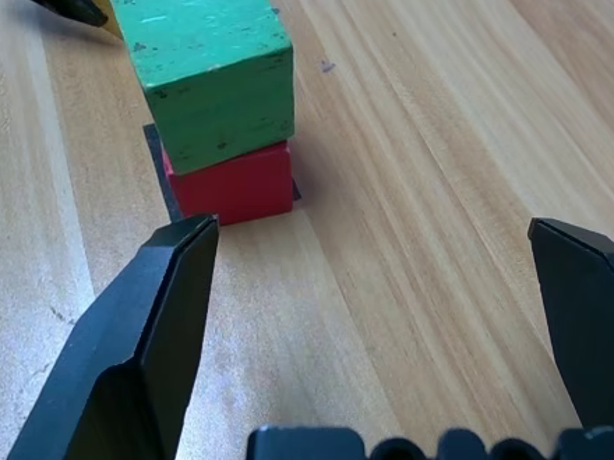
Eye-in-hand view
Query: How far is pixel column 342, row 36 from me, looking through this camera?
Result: approx. 25.0 cm
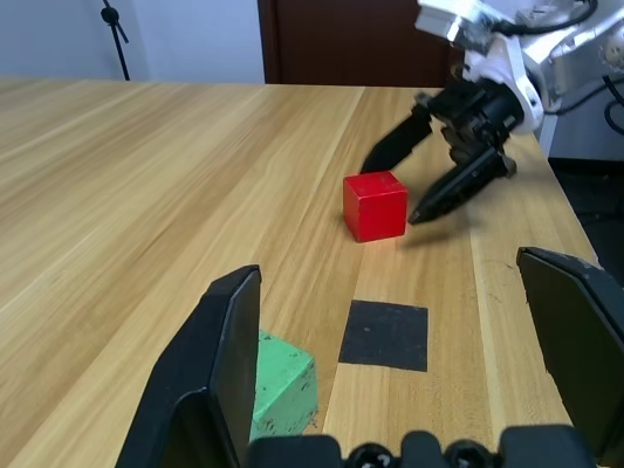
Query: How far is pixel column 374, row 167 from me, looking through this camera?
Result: approx. 38.6 cm
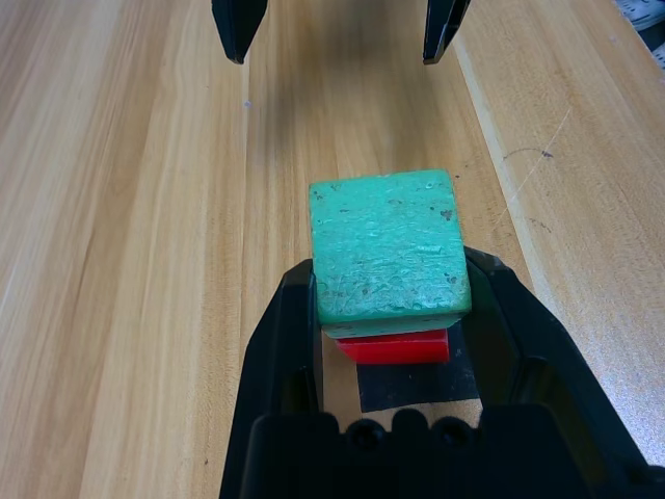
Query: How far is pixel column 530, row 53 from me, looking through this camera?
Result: approx. 22.7 cm
